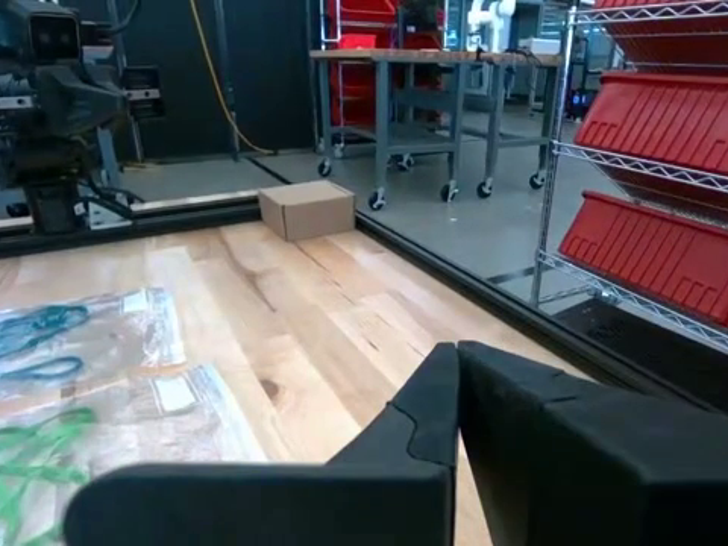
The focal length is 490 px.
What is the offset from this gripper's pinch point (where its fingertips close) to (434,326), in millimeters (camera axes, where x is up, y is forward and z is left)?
(-31, 347, -46)

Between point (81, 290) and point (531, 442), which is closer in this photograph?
point (531, 442)

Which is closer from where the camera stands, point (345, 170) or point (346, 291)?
point (346, 291)

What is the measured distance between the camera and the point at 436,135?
12.469ft

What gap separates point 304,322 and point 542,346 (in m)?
0.219

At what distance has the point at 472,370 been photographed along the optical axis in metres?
0.089

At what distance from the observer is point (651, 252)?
1222 millimetres

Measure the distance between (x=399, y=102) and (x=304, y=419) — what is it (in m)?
3.802

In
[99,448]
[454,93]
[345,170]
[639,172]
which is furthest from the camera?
[345,170]

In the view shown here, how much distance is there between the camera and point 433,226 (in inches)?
118.04

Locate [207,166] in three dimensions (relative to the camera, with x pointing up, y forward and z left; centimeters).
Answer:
(83.3, 394.7, 121.0)

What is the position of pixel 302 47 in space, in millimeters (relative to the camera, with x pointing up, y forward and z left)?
(1845, 4078, 493)

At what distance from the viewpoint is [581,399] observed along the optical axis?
0.062 meters

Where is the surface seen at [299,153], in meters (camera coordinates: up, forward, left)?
(1.055, 4.426, 0.558)

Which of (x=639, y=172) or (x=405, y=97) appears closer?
(x=639, y=172)

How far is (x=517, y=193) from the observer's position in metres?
3.687

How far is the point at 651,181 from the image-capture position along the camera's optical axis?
1.197 m

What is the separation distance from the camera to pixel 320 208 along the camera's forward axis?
2.232ft

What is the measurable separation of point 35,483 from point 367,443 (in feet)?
1.052

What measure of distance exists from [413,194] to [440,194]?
205 millimetres

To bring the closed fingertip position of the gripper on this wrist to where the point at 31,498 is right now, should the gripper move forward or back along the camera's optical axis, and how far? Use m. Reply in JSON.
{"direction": "forward", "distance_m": 0.184}

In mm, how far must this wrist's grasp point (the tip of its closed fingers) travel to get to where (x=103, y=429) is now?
315

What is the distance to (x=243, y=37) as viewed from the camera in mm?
3859

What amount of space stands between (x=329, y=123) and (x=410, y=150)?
986 mm

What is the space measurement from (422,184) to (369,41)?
112.5cm

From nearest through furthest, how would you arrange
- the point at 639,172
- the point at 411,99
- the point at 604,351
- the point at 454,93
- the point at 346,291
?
the point at 604,351
the point at 346,291
the point at 639,172
the point at 454,93
the point at 411,99

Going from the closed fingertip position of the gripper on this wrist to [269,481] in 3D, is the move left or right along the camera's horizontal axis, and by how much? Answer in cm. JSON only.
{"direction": "left", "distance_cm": 2.7}
